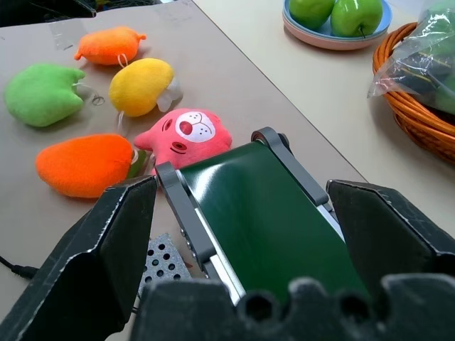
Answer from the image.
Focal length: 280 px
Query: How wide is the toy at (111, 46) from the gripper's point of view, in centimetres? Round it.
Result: 8cm
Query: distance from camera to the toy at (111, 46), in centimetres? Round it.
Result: 40cm
